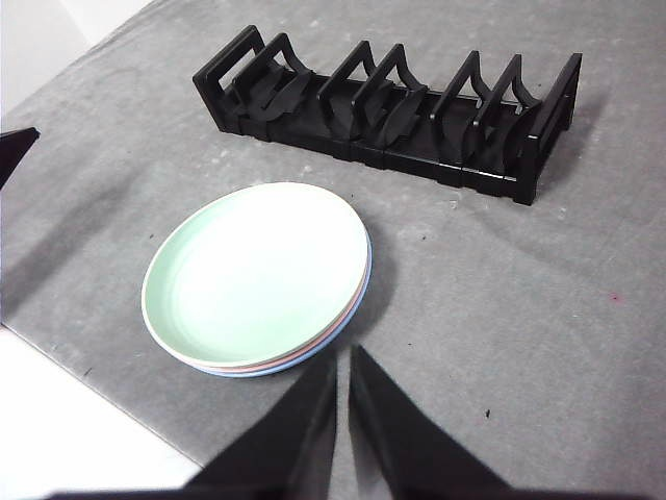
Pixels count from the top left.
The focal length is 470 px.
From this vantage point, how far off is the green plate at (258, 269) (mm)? Approx. 446 millimetres
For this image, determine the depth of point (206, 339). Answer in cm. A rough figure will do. Approx. 40 centimetres
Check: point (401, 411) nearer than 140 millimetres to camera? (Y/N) Y
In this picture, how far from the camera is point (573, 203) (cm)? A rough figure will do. Approx. 42 centimetres
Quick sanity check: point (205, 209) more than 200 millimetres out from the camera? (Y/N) Y
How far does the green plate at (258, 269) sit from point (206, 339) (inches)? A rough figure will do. Approx. 3 inches
